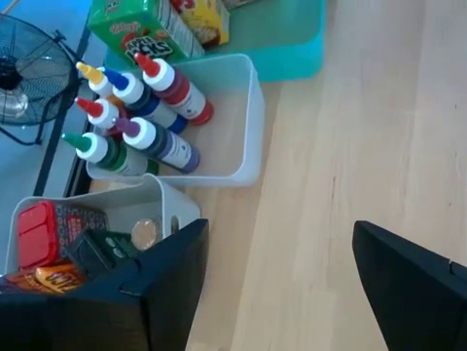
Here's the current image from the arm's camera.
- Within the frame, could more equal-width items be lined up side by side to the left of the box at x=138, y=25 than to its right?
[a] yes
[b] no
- [b]
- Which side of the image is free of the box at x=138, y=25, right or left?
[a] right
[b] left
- [a]
